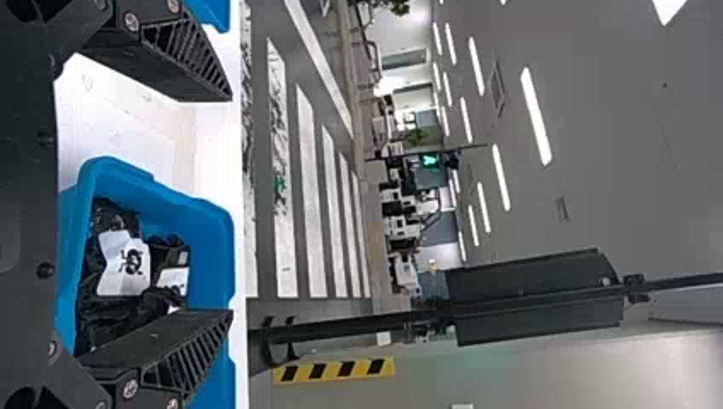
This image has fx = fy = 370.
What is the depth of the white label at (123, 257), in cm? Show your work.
Real span ~ 6.3 cm
Endpoints: (123, 230), (123, 295)
Span in the image = 295 - 230 = 65 px
Distance = focal length * real span / span in the image = 370 * 6.3 / 65 = 35.9 cm
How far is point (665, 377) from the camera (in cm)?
200.1
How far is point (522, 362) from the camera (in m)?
2.145
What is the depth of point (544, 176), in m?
4.623
